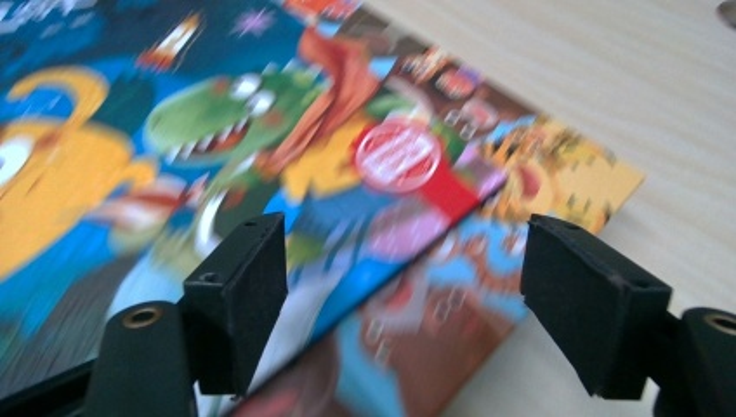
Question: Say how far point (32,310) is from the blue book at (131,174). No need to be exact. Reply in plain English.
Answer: They're about 6 centimeters apart.

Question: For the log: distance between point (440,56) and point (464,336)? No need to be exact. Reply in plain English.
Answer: Estimated: 14 centimeters.

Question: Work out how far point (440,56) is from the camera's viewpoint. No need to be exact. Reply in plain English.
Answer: It's roughly 19 centimeters from the lens.

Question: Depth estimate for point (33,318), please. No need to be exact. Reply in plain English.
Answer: The depth is 10 centimeters.

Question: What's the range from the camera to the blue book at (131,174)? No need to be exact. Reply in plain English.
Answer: About 14 centimeters from the camera.

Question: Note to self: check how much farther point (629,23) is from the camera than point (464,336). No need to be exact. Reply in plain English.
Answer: by 14 centimeters

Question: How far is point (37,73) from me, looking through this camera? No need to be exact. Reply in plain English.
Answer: Maybe 18 centimeters.

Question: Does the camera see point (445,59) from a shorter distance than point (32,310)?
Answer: Nope

